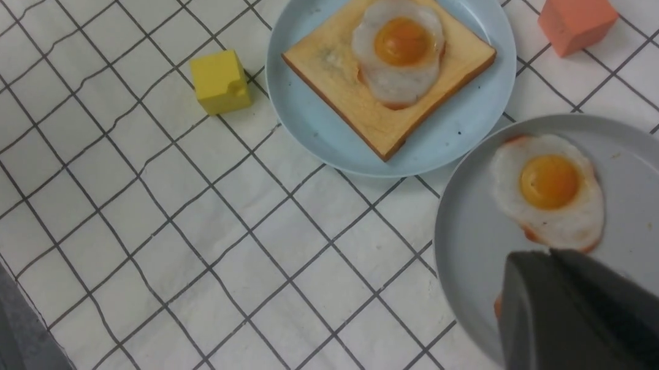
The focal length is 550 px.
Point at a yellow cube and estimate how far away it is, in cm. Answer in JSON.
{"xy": [217, 68], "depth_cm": 41.8}
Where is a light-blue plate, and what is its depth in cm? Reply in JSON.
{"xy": [460, 124], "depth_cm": 41.5}
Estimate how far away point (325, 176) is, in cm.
41.7
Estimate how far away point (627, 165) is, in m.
0.390
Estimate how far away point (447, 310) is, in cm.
37.9
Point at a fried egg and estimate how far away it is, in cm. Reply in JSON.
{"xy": [397, 35], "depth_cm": 41.2}
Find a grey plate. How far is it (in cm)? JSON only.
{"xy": [647, 248], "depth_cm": 37.4}
